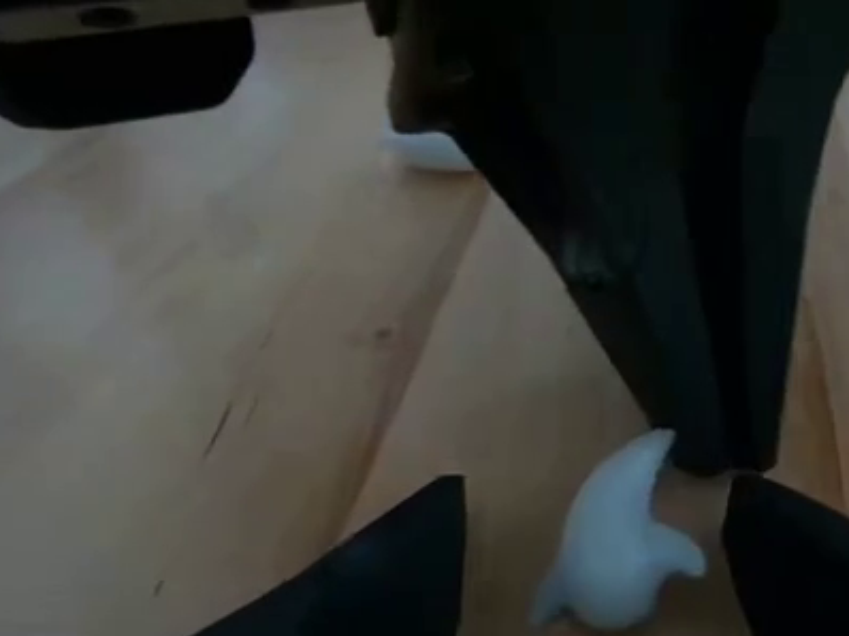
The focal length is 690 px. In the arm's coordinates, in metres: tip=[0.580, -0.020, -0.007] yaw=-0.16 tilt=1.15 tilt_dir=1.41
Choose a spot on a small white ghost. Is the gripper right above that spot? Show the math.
Small white ghost: at (615, 558)
Spot straight below the gripper: (598, 504)
Offset right in the picture ≈ 0.001 m
Offset up in the picture ≈ -0.016 m
Picture right, in the arm's axes = (cos(yaw), sin(yaw)) = (cos(-0.16), sin(-0.16)) = (0.987, -0.159)
Picture up, in the arm's axes = (-sin(yaw), cos(yaw)) = (0.159, 0.987)
Move = offset right × picture right + offset up × picture up = 0.001 × (0.987, -0.159) + (-0.016) × (0.159, 0.987) = (-0.002, -0.016) m
Target = tip + move = (0.580, -0.020) + (-0.002, -0.016) = (0.578, -0.036) m
Length of the move = √((-0.002)² + (-0.016)²) = 0.016 m
Lined up (within 0.02 m)? 0.016 < 0.02, so yes
